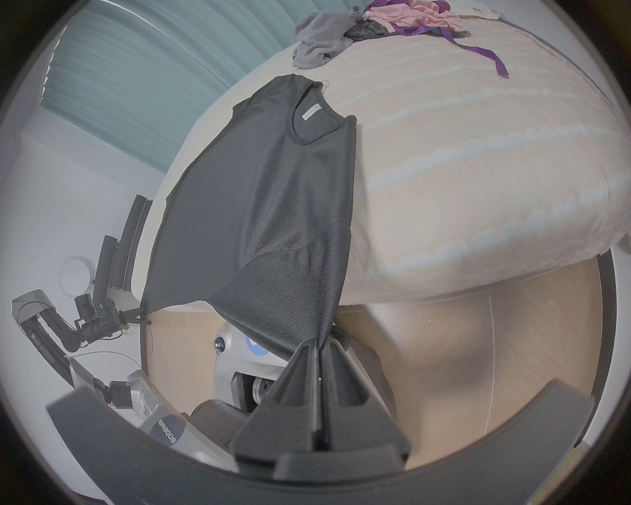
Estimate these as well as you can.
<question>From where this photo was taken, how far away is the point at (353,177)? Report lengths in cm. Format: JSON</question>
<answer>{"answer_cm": 14.4}</answer>
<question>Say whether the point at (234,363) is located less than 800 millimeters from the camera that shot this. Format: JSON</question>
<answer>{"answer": true}</answer>
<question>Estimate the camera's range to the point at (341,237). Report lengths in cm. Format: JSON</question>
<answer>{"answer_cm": 12.9}</answer>
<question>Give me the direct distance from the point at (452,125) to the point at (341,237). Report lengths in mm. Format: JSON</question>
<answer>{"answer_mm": 155}</answer>
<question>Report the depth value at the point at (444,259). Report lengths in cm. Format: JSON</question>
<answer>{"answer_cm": 11.5}</answer>
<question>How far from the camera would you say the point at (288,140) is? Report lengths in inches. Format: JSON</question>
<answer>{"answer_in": 8.0}</answer>
